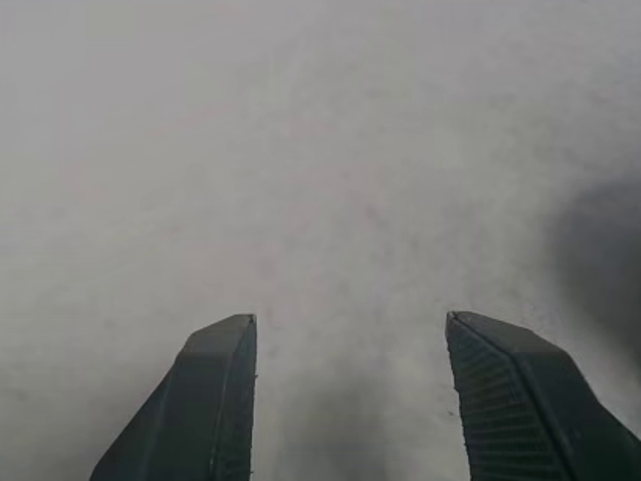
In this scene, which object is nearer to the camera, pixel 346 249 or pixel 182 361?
pixel 182 361

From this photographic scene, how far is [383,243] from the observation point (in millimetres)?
158

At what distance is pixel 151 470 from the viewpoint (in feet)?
0.20

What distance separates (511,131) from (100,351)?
13.8 cm

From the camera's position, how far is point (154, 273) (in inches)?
5.74

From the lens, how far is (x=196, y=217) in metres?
0.16

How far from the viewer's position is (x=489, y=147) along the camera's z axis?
188 millimetres

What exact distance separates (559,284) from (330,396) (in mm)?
67

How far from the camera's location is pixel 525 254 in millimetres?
159

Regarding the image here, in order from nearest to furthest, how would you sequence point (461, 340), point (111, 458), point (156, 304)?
point (111, 458), point (461, 340), point (156, 304)

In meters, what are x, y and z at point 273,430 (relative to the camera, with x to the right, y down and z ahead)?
(-0.009, 0.038, 0.118)

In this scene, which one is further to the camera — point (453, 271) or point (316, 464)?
point (453, 271)

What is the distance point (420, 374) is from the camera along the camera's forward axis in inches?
5.17

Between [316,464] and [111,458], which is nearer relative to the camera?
[111,458]

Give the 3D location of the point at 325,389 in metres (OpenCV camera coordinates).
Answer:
(0.001, 0.031, 0.126)

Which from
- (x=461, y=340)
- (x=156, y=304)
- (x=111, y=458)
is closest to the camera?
(x=111, y=458)

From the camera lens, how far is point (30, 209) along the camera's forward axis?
0.16 m

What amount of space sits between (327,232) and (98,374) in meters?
0.07

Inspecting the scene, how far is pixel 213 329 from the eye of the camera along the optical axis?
98mm

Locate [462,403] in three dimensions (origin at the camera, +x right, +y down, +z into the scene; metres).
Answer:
(0.024, 0.028, 0.104)

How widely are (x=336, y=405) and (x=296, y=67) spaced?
5.02 inches

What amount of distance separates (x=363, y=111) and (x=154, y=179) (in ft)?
0.23
